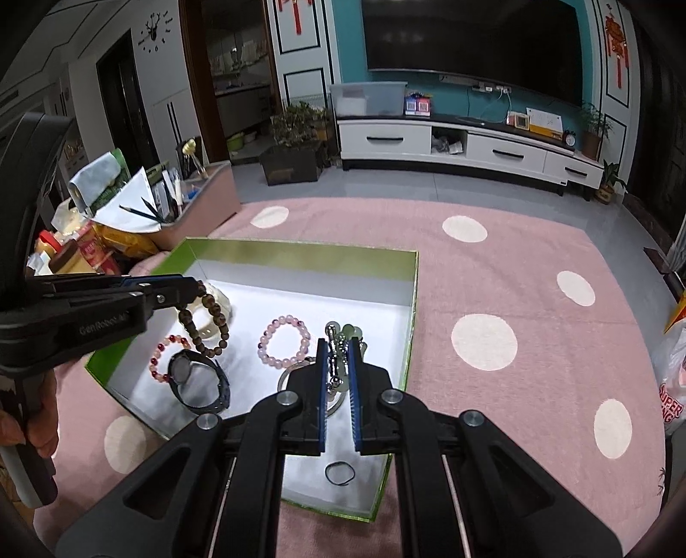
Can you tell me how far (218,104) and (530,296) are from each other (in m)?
3.208

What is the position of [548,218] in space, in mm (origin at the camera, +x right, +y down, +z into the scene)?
(1247, -358, 1178)

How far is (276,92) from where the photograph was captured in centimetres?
167.5

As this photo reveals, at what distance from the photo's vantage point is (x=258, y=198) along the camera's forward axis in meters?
1.603

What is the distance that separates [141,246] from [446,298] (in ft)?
1.579

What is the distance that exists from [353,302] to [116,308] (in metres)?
0.230

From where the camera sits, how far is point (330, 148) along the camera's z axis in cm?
178.6

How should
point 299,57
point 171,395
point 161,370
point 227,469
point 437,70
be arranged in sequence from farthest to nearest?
point 299,57 > point 437,70 > point 161,370 > point 171,395 > point 227,469

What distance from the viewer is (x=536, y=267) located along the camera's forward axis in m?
0.296

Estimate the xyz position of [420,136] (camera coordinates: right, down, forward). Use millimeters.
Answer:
(519, -905, 1454)

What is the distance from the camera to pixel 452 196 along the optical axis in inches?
54.55

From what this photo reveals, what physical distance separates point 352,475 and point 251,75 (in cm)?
440.7

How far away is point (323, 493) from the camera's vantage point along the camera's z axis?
0.147 metres

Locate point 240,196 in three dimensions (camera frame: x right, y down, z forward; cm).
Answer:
(-68.3, -56.6, 167.4)

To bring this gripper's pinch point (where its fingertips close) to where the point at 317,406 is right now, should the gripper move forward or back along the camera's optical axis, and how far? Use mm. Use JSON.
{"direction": "back", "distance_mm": 56}

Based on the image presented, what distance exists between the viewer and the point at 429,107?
139.8 centimetres

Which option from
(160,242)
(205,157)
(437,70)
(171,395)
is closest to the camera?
(171,395)

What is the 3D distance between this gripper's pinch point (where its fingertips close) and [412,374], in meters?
0.120

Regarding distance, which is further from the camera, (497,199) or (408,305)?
(497,199)

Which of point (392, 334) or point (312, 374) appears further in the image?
point (392, 334)

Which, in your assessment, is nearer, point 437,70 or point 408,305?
point 408,305

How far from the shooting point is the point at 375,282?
0.259m

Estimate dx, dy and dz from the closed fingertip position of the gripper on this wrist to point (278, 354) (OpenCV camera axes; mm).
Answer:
(-60, 37, 116)

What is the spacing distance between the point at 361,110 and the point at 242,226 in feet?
4.774

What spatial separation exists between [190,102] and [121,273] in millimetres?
2438

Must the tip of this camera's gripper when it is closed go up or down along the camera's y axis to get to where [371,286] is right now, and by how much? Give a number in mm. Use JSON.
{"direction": "up", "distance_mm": 29}

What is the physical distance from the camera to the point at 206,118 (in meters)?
1.988
